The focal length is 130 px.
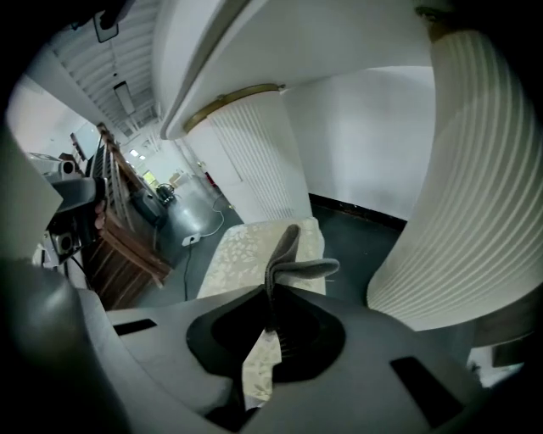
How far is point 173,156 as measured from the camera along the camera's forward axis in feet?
11.57

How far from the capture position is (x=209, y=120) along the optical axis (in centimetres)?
28.3

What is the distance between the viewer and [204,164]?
42.3 cm

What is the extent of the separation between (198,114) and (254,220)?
1.467 feet

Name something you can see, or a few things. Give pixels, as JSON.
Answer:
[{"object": "ribbed white column", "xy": [476, 211]}]

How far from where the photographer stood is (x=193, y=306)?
63mm

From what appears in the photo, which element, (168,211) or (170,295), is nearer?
(170,295)

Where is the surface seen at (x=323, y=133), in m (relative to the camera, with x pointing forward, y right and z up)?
(0.529, 0.259, 0.418)

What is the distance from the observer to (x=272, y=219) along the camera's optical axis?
1.818 feet

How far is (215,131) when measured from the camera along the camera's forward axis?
0.31m

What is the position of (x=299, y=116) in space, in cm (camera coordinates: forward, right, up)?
(54.0, 14.5, 52.3)

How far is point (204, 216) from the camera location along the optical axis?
1466 millimetres

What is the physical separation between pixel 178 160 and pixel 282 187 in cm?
475.7

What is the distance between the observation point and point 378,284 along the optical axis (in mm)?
331

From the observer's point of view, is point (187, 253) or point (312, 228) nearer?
point (312, 228)

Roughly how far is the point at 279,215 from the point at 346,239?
1.396 ft

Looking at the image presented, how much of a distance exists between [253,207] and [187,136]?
1.184 feet

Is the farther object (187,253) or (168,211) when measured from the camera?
(168,211)
